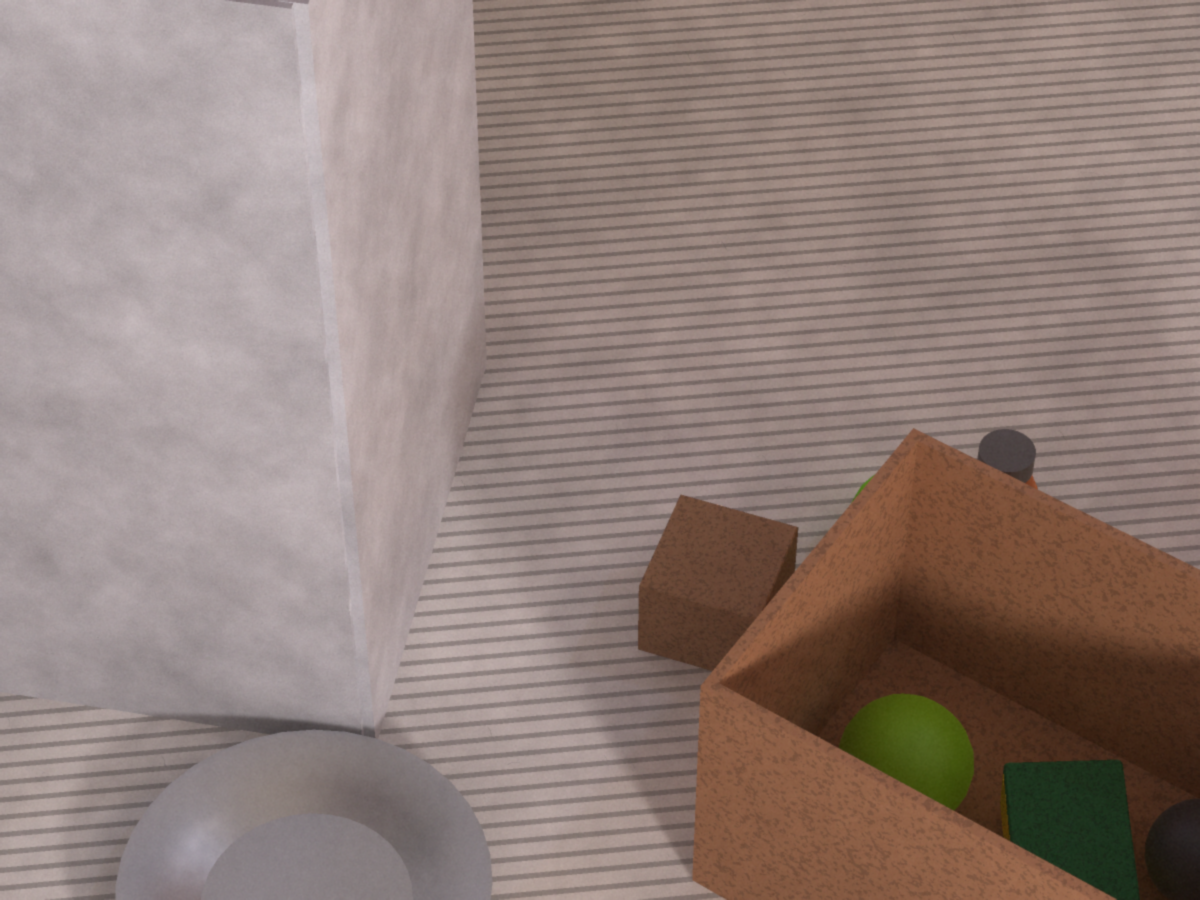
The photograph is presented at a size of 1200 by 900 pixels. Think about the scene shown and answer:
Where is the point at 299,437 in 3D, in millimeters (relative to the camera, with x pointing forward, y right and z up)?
(1489, -144, 6)

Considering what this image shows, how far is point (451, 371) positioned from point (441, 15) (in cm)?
24.9

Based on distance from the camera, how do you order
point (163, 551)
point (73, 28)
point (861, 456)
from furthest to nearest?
1. point (861, 456)
2. point (163, 551)
3. point (73, 28)

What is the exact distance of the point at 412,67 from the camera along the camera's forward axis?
1515 millimetres

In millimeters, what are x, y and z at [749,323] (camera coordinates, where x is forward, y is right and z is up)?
(1884, 91, 77)

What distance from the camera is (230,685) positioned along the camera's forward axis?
165.7cm

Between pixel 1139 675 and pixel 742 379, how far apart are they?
347mm

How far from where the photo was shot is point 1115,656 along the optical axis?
1.617m

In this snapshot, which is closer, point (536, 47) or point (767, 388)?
point (767, 388)

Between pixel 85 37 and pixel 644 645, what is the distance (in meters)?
0.546

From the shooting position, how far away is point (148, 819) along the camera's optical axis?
5.324 feet

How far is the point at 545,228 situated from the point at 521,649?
0.329m

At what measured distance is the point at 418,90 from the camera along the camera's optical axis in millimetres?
1538

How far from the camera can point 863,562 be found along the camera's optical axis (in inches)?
63.42

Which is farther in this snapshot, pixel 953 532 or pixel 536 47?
pixel 536 47

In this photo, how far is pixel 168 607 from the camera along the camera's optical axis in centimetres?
161.4

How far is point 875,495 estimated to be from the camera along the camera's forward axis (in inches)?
62.10
